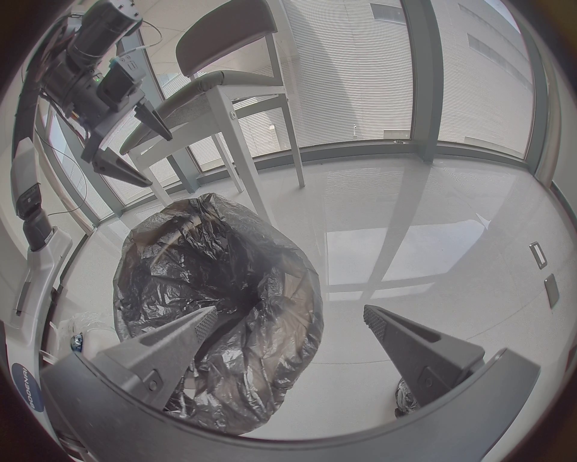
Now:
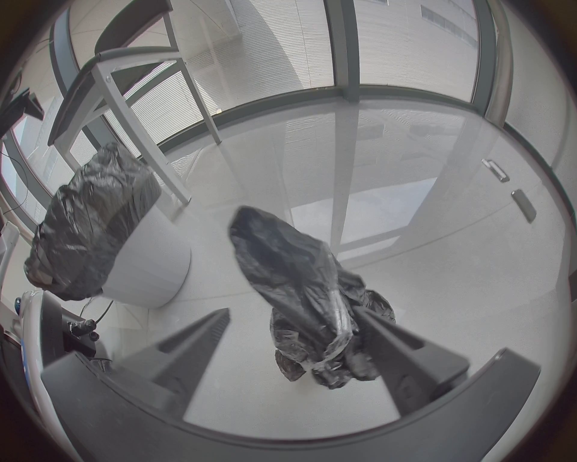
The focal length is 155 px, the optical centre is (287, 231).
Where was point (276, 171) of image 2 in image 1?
[375, 247]
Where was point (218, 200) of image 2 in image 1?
[320, 265]
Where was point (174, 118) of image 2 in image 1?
[251, 143]
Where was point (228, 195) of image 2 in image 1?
[331, 262]
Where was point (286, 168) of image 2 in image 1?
[384, 245]
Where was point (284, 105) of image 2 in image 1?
[363, 154]
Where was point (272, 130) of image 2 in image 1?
[359, 187]
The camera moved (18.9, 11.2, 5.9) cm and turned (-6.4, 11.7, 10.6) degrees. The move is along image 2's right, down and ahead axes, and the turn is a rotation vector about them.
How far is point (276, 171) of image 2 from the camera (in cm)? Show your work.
In image 1: (375, 247)
Lens distortion: too large to triangulate
Depth ≈ 38.3 cm
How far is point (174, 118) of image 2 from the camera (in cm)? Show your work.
In image 1: (251, 143)
Lens distortion: too large to triangulate
Depth ≈ 66.6 cm
